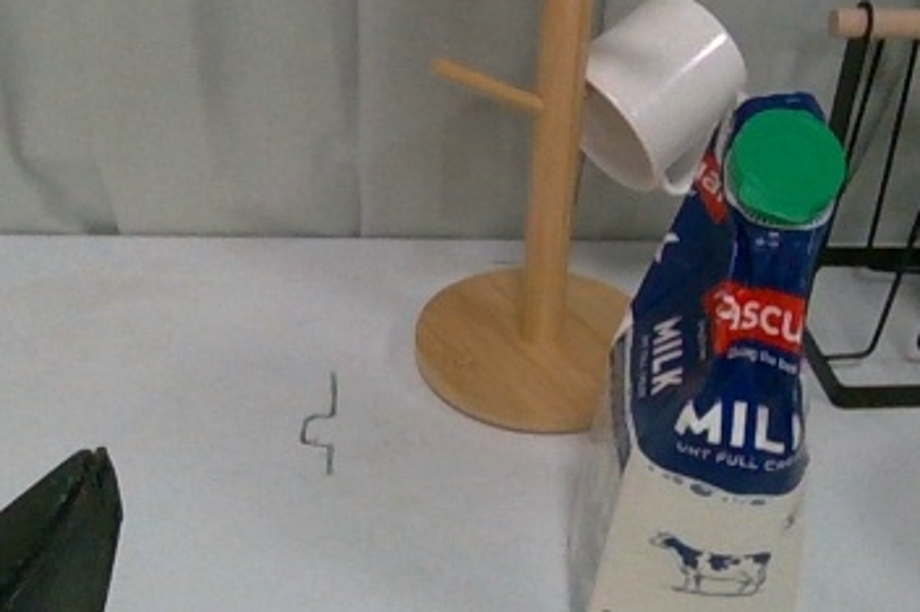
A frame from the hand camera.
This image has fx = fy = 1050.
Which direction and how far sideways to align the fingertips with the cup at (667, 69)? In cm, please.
9.5cm to the right
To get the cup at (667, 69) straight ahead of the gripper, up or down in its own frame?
down
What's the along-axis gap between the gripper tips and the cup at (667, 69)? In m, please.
0.353m
